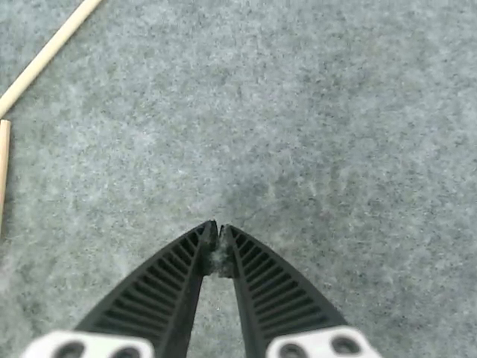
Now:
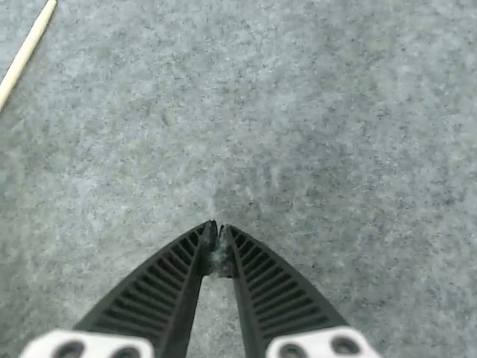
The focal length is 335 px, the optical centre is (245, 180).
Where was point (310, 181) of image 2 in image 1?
[375, 191]
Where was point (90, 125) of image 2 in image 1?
[161, 79]
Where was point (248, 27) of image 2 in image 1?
[345, 20]
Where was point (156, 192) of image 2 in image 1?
[217, 164]
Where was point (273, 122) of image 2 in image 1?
[350, 123]
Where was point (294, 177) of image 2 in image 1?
[360, 183]
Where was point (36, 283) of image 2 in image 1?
[74, 226]
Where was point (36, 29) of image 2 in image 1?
out of view
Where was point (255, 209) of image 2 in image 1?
[314, 205]
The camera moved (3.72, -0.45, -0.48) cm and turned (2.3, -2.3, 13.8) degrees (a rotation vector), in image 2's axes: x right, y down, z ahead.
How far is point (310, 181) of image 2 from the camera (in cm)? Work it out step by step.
Same point in image 1: (375, 191)
Lens distortion: small
With the camera's turn undone = (375, 191) rotated by (-2.3, 2.3, -13.8) degrees = (391, 171)
Shift in x = 391 - 310 = 81 px
Pixels from centre = 391 - 245 = 146 px
Depth = (focal length * move right - pixels from centre * move ahead) / shift = (335 * 3.72 - 146 * (-0.48)) / 81 = (1246.2 - (-70.08)) / 81 = 1316.28 / 81 = 16.3 cm
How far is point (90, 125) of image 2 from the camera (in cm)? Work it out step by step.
Same point in image 1: (161, 79)
Lens distortion: small
With the camera's turn undone = (161, 79) rotated by (-2.3, 2.3, -13.8) degrees = (156, 115)
Shift in x = 156 - 90 = 66 px
Pixels from centre = 156 - 245 = -89 px
Depth = (focal length * move right - pixels from centre * move ahead) / shift = (335 * 3.72 - (-89) * (-0.48)) / 66 = (1246.2 - 42.72) / 66 = 1203.48 / 66 = 18.2 cm
